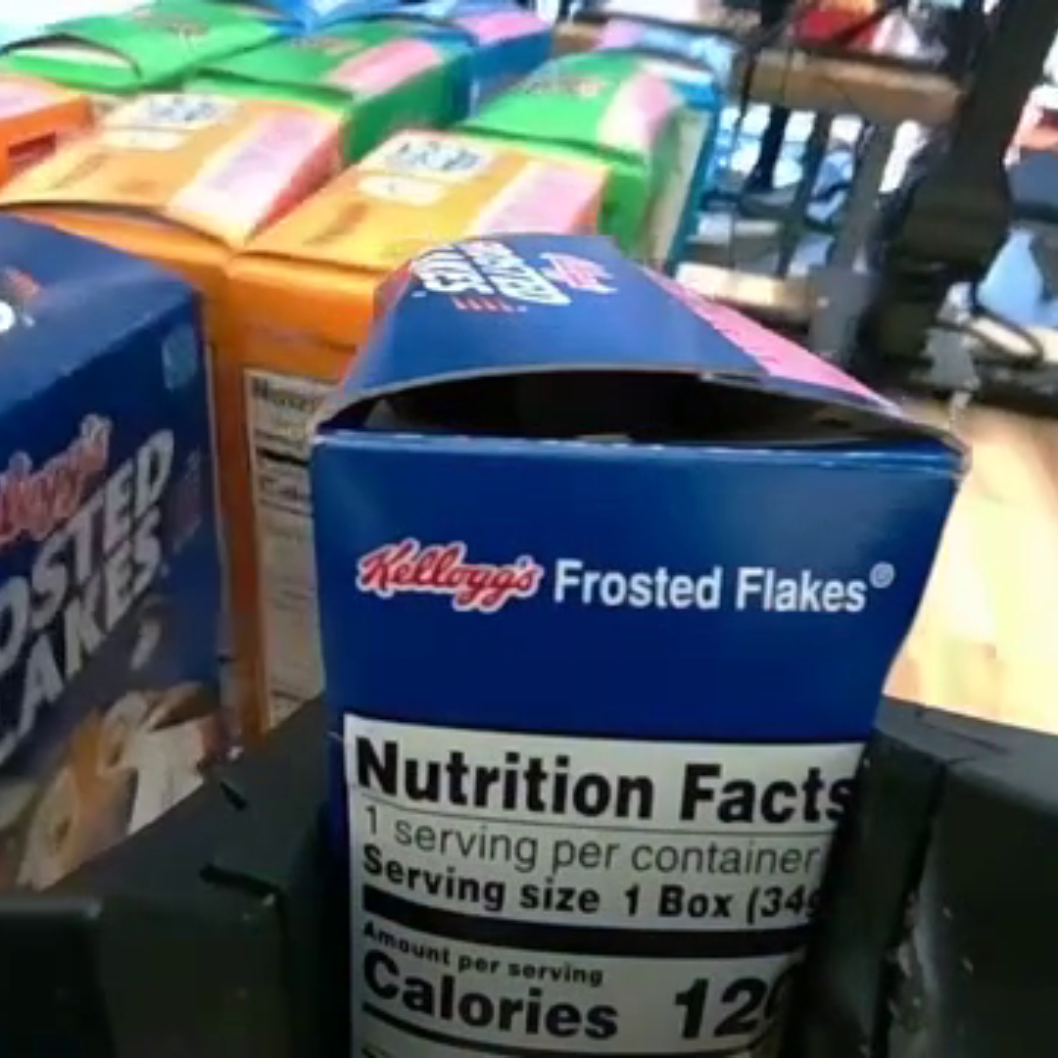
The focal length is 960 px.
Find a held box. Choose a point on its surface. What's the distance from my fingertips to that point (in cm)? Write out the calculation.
Where the fingertips would meet: at (528, 704), depth ≈ 11.0 cm
Held box: at (624, 636), depth ≈ 6.7 cm
Forward = object depth - fingertip depth = 6.7 - 11.0 = -4.3 cm
Right of the fingertips ≈ 0.3 cm
Down from the fingertips ≈ -1.2 cm
Straight-line distance = sqrt(forward^2 + right^2 + down^2) = sqrt((-4.3)^2 + 0.3^2 + (-1.2)^2) = 4.5 cm
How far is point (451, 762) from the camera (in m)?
0.069
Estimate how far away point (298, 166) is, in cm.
17.6
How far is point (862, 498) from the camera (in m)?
0.063
